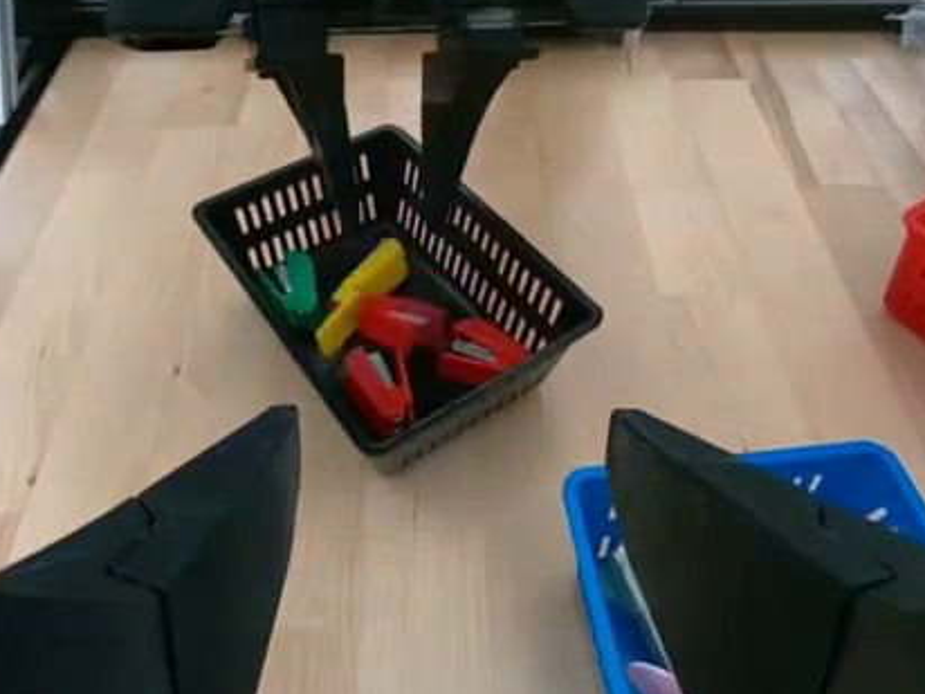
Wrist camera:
### Are the gripper fingertips closer than 0.08 m to the blue basket at pixel (856, 475)?
no

### Are the gripper fingertips closer than 0.6 m to the black basket at pixel (481, 272)?
yes

